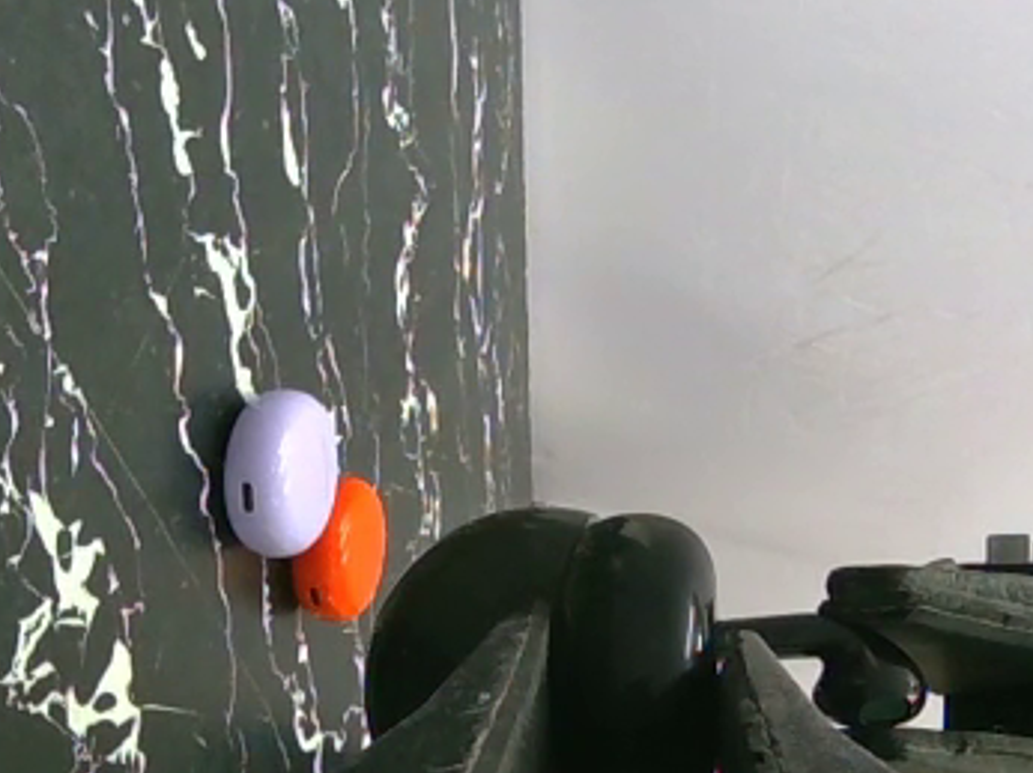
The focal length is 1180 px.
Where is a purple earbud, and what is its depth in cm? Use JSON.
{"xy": [282, 458], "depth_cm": 33.0}
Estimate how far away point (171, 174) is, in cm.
29.0
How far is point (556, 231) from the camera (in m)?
0.75
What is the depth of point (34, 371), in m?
0.24
